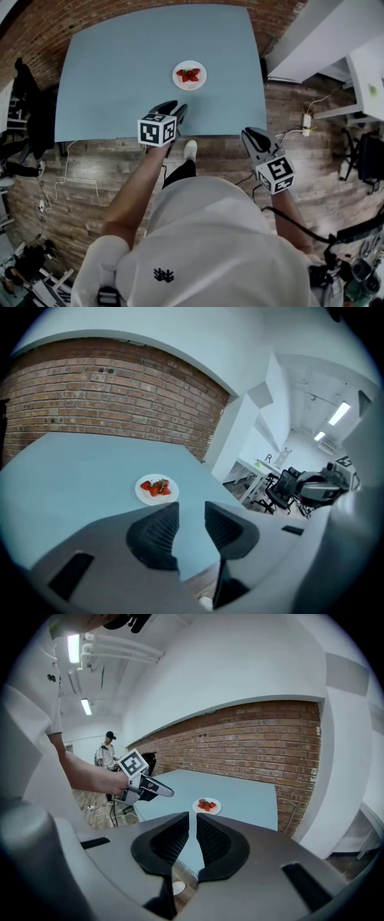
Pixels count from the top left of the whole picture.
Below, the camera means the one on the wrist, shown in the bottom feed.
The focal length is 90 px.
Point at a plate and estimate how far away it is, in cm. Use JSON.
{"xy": [199, 809], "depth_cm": 43.4}
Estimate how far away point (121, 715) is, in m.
2.73
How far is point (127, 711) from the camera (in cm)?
227.6
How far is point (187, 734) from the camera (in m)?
1.10
